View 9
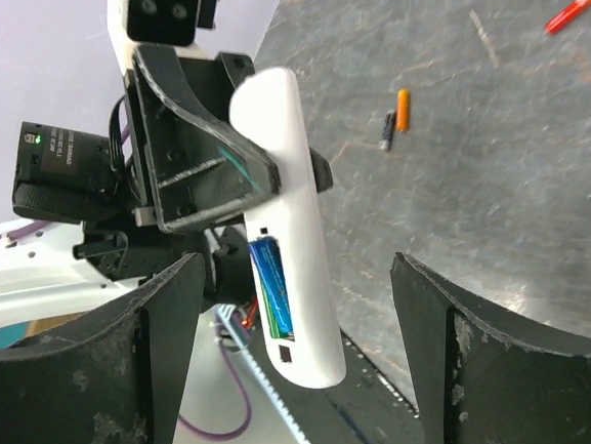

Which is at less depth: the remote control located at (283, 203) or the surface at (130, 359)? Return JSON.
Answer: {"answer": "surface at (130, 359)"}
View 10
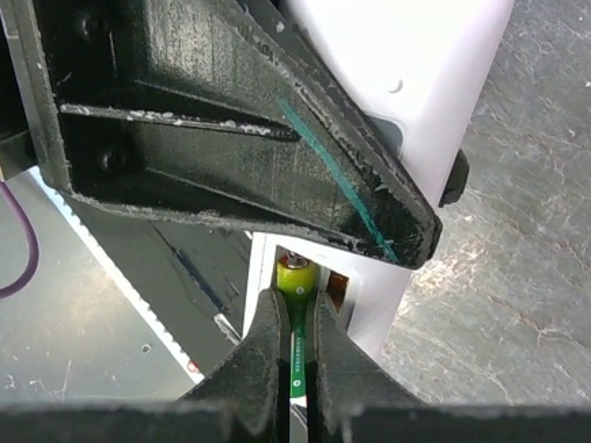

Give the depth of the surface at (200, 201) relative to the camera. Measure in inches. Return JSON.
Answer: {"answer_in": 4.8}
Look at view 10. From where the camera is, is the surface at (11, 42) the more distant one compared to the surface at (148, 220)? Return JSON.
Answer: {"answer": false}
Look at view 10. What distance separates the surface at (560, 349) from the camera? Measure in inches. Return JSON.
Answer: {"answer_in": 12.6}
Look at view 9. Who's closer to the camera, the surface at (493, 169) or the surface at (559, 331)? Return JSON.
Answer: {"answer": "surface at (559, 331)"}
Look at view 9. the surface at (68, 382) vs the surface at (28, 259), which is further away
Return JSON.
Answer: {"answer": "surface at (28, 259)"}
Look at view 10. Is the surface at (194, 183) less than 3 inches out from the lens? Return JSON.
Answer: {"answer": false}
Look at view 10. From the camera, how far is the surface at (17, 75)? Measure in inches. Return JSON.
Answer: {"answer_in": 4.4}
